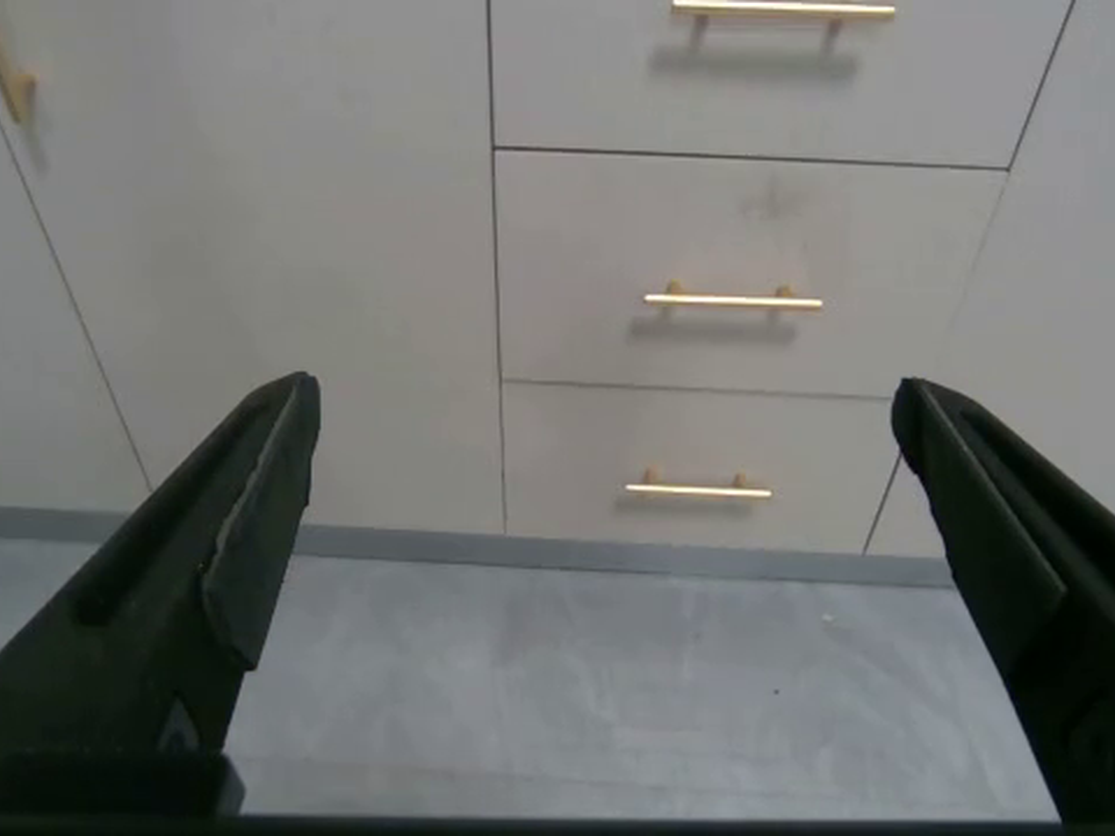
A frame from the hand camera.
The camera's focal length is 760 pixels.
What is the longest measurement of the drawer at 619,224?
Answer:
40.7 cm.
